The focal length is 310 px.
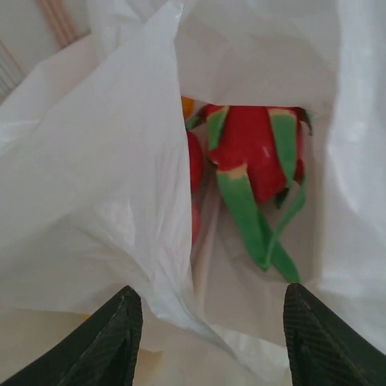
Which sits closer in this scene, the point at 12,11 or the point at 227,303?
the point at 227,303

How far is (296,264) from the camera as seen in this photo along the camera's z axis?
277 mm

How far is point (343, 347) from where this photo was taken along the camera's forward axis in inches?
2.40

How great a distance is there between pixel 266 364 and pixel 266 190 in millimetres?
137

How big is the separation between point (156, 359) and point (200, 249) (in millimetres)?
98

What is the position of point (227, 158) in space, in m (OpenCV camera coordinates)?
(0.029, -0.029, 0.260)

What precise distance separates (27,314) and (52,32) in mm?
375

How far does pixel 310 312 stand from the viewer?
7.4 cm

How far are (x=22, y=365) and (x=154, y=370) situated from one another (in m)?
0.109

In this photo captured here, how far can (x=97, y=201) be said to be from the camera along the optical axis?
0.355 ft

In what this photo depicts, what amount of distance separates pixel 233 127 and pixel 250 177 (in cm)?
4.4

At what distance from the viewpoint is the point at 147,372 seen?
24.9cm

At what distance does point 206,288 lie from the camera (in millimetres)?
276

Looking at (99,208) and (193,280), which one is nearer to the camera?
(99,208)

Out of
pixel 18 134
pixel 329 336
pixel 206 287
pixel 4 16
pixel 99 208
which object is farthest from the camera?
pixel 4 16

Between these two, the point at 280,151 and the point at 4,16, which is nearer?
the point at 280,151

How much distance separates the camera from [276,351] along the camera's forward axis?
9.40 inches

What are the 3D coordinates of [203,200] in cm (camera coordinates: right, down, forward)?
(1.1, 0.8, 31.6)

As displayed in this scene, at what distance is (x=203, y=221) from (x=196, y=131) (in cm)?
9.0

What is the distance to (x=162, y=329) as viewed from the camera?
261 mm

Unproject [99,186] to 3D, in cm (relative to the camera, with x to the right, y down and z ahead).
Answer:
(-3.2, -0.2, 10.9)

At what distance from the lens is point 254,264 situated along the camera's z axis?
282 mm

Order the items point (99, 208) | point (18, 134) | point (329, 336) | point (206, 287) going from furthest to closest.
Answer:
point (206, 287), point (18, 134), point (99, 208), point (329, 336)
